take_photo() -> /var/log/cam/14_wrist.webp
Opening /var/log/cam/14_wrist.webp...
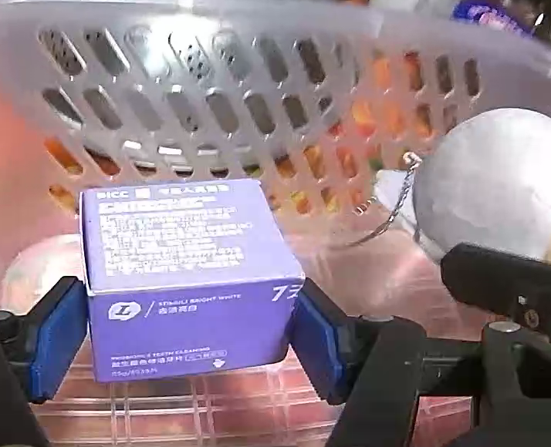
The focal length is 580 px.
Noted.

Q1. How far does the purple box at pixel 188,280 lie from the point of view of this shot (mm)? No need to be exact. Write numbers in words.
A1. one hundred thirty millimetres

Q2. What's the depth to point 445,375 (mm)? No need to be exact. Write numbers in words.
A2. one hundred one millimetres

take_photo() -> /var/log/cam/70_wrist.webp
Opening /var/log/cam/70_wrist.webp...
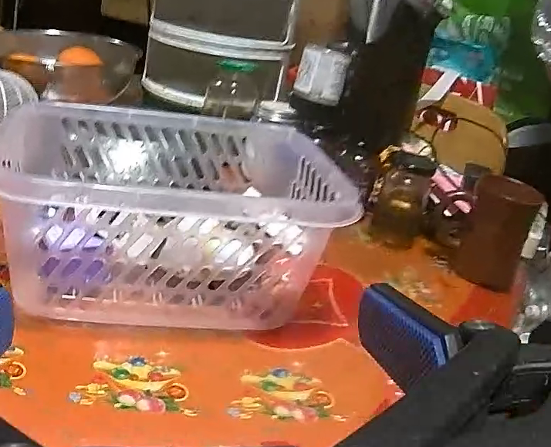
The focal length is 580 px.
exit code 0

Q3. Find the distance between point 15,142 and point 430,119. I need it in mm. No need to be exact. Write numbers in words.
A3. nine hundred eighty-nine millimetres

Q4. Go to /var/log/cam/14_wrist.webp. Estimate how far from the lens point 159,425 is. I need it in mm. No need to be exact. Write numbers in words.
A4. two hundred thirty-two millimetres

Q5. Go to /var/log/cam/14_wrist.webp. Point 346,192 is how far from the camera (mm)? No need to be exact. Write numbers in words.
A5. two hundred eighty-five millimetres

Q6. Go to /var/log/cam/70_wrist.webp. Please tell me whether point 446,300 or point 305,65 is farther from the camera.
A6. point 305,65

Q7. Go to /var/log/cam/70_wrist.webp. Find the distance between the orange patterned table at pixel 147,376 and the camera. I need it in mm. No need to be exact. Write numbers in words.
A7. four hundred six millimetres

